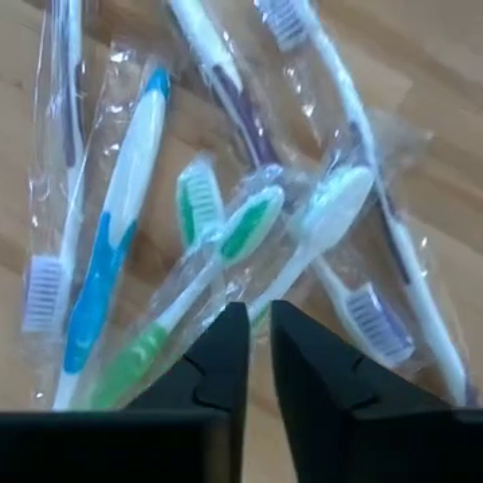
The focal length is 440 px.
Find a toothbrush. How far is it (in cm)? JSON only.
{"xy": [138, 149], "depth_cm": 16.2}
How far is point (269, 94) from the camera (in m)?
0.16
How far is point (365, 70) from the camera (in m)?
0.16
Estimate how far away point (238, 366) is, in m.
0.07
